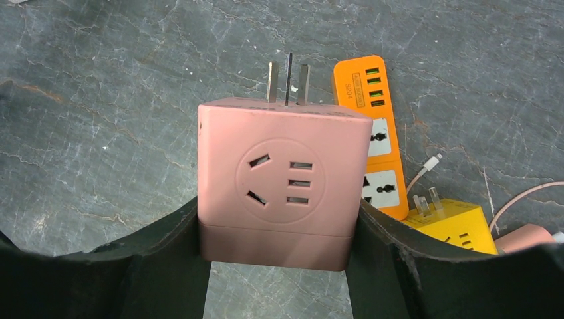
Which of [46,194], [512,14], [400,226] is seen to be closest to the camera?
[400,226]

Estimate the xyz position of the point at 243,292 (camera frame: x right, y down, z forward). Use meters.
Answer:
(-0.041, 0.143, 0.310)

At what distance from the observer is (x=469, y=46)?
0.29 metres

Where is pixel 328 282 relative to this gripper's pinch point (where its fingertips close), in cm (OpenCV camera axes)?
(5.2, 11.1, 15.2)

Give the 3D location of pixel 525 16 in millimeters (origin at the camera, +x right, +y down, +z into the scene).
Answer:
(248, -147, 290)

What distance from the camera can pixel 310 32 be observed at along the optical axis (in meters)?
0.31

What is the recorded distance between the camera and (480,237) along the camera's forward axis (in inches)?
9.13

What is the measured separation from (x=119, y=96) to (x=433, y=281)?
1.192 feet

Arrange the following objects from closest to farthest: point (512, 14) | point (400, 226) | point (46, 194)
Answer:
point (400, 226)
point (512, 14)
point (46, 194)

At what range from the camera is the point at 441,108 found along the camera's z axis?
29.5 centimetres

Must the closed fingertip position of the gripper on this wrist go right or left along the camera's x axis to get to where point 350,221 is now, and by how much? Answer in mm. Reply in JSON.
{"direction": "right", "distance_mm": 27}

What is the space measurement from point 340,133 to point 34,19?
0.43 meters

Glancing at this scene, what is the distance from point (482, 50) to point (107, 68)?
16.23 inches

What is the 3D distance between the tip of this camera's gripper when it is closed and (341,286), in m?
0.20

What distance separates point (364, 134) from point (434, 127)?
0.24m

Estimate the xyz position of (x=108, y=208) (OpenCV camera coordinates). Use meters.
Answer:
(-0.197, 0.055, 0.328)

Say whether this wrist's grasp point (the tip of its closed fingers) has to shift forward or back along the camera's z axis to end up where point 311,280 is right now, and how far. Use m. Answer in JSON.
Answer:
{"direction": "forward", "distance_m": 0.154}

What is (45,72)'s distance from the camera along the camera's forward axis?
13.43 inches

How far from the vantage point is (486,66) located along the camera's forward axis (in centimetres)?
29.2

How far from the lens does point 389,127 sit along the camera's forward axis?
0.885 ft

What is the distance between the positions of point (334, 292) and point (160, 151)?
0.802ft

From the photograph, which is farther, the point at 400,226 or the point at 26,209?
the point at 26,209

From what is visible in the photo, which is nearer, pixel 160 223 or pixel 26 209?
pixel 160 223

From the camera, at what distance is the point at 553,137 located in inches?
11.20

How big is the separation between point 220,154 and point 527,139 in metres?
0.33

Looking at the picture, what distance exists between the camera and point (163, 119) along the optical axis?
32.5 centimetres
